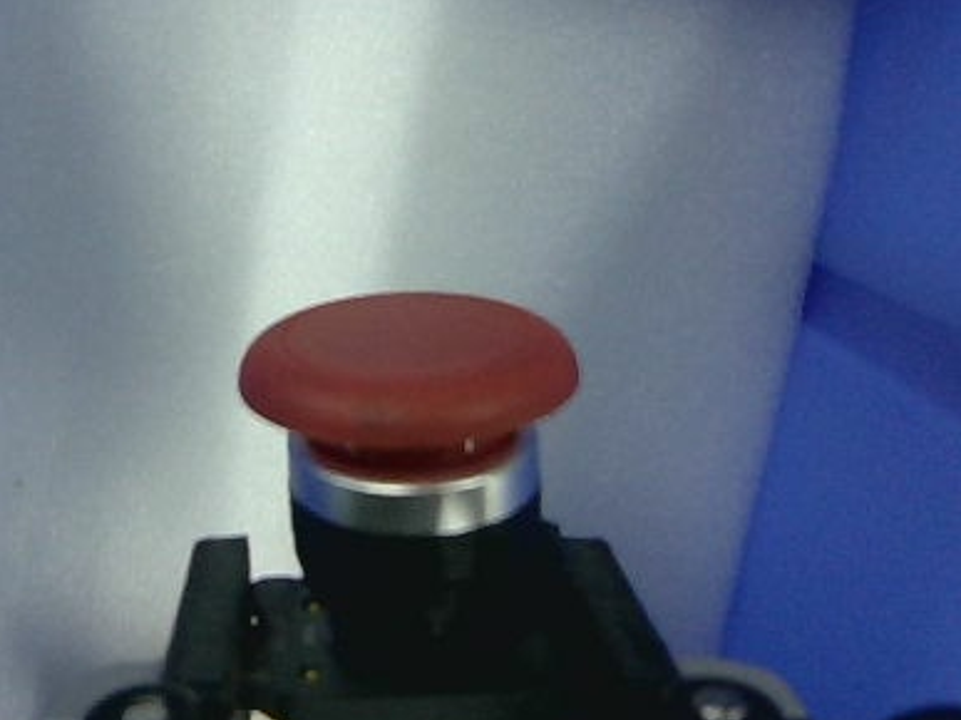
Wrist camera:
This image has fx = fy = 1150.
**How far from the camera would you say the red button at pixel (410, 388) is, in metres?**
The camera is 0.129 metres from the red button at pixel (410, 388).

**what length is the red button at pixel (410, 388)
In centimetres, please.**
I'd say 4.0 centimetres.

